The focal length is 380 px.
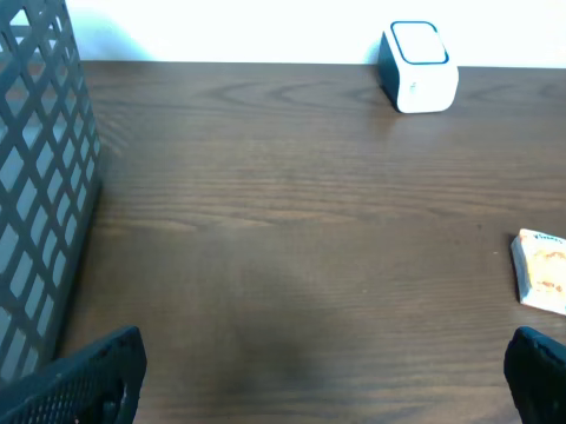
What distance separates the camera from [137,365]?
0.342ft

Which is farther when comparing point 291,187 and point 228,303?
point 291,187

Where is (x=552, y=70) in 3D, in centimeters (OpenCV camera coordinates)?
(48.6, -25.8, 64.0)

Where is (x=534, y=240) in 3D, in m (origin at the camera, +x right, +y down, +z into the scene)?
(0.238, 0.027, 0.338)

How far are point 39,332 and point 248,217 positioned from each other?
0.19m

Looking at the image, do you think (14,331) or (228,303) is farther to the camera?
(228,303)

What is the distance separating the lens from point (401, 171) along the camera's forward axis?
438 millimetres

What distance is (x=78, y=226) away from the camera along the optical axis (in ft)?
1.08

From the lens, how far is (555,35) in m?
0.59

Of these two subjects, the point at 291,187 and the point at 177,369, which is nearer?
the point at 177,369

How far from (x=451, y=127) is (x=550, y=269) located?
0.825 ft

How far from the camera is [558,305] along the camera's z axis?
305 millimetres

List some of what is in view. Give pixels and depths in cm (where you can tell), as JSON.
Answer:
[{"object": "mesh basket", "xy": [13, 177]}, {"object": "scanner", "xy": [419, 67], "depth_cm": 47.9}, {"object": "small orange box", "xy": [551, 273], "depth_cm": 31.1}]

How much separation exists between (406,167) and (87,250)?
1.114 feet

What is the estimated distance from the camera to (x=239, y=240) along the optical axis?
0.36m

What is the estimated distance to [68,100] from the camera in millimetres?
313

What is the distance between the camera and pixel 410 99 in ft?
1.65

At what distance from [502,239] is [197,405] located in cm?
32.0
